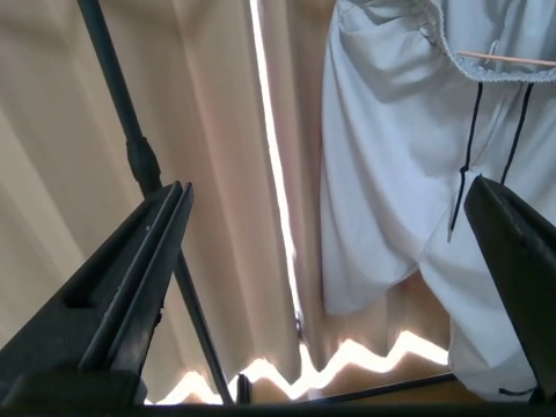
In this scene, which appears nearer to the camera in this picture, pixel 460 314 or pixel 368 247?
pixel 460 314

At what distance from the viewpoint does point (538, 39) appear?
1.357 feet

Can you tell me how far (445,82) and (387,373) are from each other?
0.908 m

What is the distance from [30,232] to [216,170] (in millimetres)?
421

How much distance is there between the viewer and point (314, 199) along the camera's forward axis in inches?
30.42

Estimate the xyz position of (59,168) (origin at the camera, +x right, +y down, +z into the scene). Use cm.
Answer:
(-38.3, -7.0, 68.8)

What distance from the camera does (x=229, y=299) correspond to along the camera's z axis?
100.8cm

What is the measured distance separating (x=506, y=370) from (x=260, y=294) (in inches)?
22.26

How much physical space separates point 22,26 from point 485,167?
686 millimetres

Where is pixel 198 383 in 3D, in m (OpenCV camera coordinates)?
(-0.246, 0.544, 1.193)

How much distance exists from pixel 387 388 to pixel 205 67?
963 mm

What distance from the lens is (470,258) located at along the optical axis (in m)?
0.553

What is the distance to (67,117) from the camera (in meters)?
0.662

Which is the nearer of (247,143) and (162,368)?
(247,143)

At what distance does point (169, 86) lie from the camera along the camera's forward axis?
2.166ft

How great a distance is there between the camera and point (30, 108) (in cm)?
62.3

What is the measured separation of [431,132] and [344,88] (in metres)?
0.149

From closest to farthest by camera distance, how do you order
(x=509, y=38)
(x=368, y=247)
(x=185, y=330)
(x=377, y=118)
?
(x=509, y=38), (x=377, y=118), (x=368, y=247), (x=185, y=330)

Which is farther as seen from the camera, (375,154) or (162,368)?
(162,368)

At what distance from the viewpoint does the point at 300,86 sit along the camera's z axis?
0.640 metres

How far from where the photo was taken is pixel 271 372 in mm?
1178

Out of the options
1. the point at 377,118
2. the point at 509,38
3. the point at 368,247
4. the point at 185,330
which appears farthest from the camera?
the point at 185,330

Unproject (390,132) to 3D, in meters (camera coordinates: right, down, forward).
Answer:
(0.177, -0.120, 0.594)
